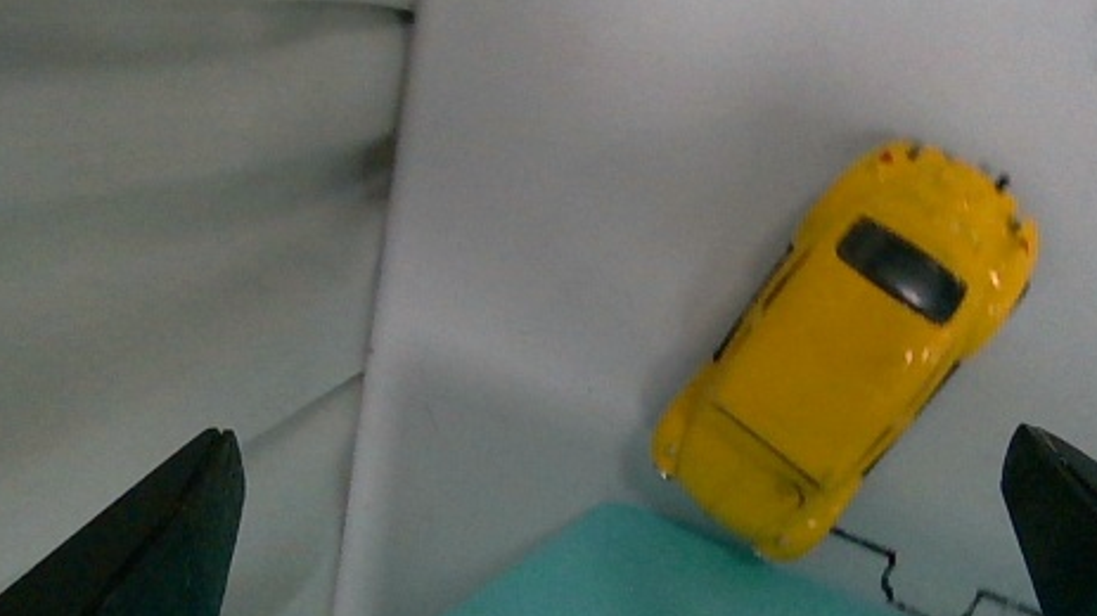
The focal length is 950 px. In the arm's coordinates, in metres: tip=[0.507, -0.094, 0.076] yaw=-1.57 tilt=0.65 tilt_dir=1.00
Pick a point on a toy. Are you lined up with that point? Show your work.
Toy: pixel (851, 344)
Spot straight below the gripper: (847, 262)
Gap right in the image ≈ 0.003 m
Gap up in the image ≈ -0.016 m
Image right, in the arm's axes = (cos(yaw), sin(yaw)) = (cos(-1.57), sin(-1.57)) = (0.001, -1.000)
Image up, in the arm's axes = (-sin(yaw), cos(yaw)) = (1.000, 0.001)
Move = gap right × image right + gap up × image up = 0.003 × (0.001, -1.000) + (-0.016) × (1.000, 0.001) = (-0.016, -0.003) m
New position = tip + move = (0.507, -0.094) + (-0.016, -0.003) = (0.491, -0.097) m
Distance to move = √((-0.016)² + (-0.003)²) = 0.016 m
Lined up (within 0.02 m)? 0.016 < 0.02, so yes
